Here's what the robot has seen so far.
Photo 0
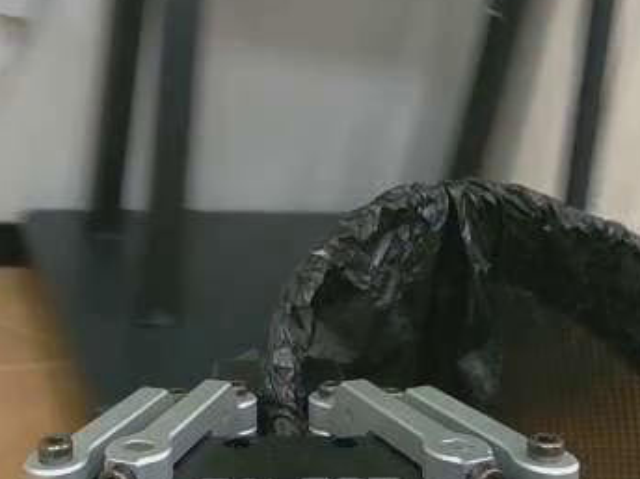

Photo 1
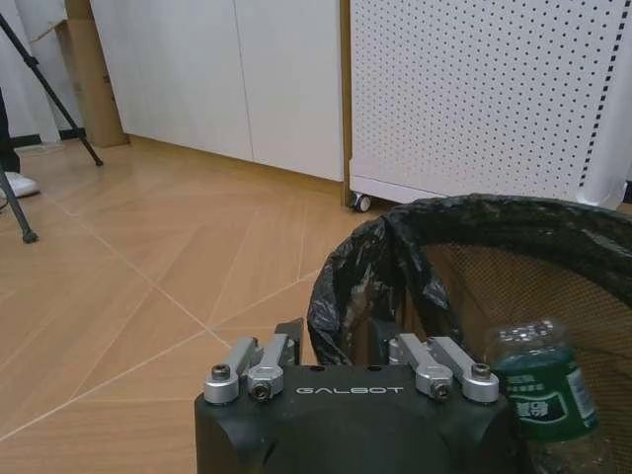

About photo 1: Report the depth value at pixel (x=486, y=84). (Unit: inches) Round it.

27

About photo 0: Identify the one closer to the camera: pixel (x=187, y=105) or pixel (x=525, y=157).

pixel (x=187, y=105)

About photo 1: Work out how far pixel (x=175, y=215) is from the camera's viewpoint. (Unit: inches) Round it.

43

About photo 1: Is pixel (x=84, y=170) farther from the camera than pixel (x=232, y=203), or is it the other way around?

pixel (x=84, y=170)

